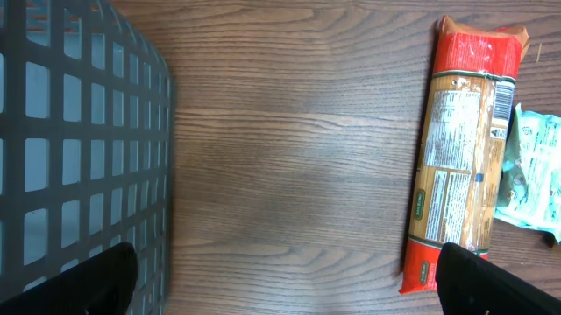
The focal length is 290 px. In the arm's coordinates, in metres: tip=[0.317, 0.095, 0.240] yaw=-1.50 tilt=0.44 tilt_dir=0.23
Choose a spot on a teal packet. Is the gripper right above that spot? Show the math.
Teal packet: at (529, 198)
Spot straight below the gripper: (296, 183)
Error right in the image ≈ 0.242 m
Error up in the image ≈ -0.008 m
Image right, in the arm's axes = (cos(yaw), sin(yaw)) = (cos(-1.50), sin(-1.50)) = (0.071, -0.997)
Image up, in the arm's axes = (-sin(yaw), cos(yaw)) = (0.997, 0.071)
Move = error right · image right + error up · image up = 0.242 · (0.071, -0.997) + (-0.008) · (0.997, 0.071) = (0.009, -0.242) m
Goal = tip + move = (0.317, 0.095) + (0.009, -0.242) = (0.326, -0.147) m
Length of the move = √(0.009² + (-0.242)²) = 0.242 m
Lined up (within 0.02 m)? 0.242 ≥ 0.02, so no
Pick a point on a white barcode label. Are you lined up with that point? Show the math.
White barcode label: at (505, 87)
Spot straight below the gripper: (296, 183)
Error right in the image ≈ 0.213 m
Error up in the image ≈ 0.106 m
Image right, in the arm's axes = (cos(yaw), sin(yaw)) = (cos(-1.50), sin(-1.50)) = (0.071, -0.997)
Image up, in the arm's axes = (-sin(yaw), cos(yaw)) = (0.997, 0.071)
Move = error right · image right + error up · image up = 0.213 · (0.071, -0.997) + 0.106 · (0.997, 0.071) = (0.121, -0.205) m
Goal = tip + move = (0.317, 0.095) + (0.121, -0.205) = (0.438, -0.110) m
Length of the move = √(0.121² + (-0.205)²) = 0.238 m
Lined up (within 0.02 m)? 0.238 ≥ 0.02, so no
